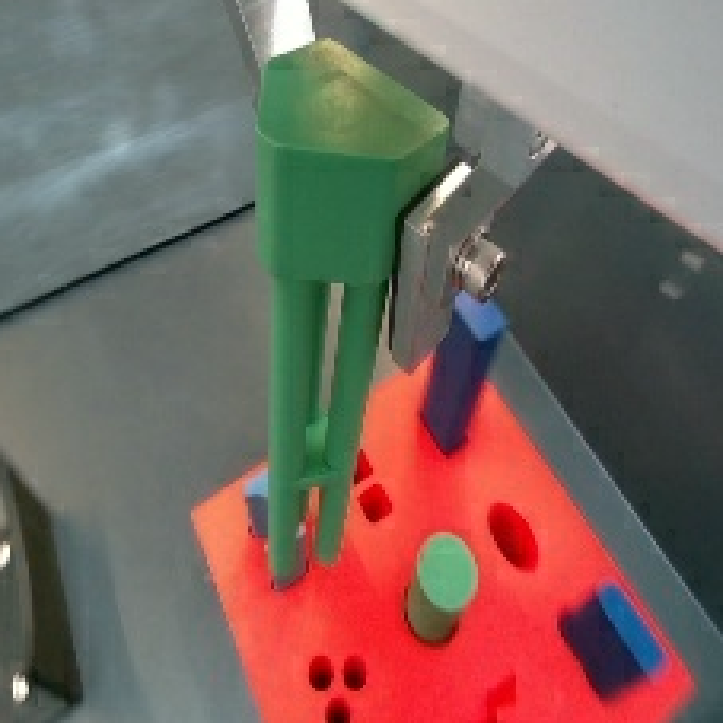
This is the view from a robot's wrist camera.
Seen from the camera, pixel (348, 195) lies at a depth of 11.1 cm.
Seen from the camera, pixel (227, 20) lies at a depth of 51.3 cm.
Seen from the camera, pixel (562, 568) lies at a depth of 32.9 cm.
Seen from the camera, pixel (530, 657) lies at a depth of 30.2 cm.
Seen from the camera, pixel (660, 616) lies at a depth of 36.8 cm.
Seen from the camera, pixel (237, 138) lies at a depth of 52.2 cm.
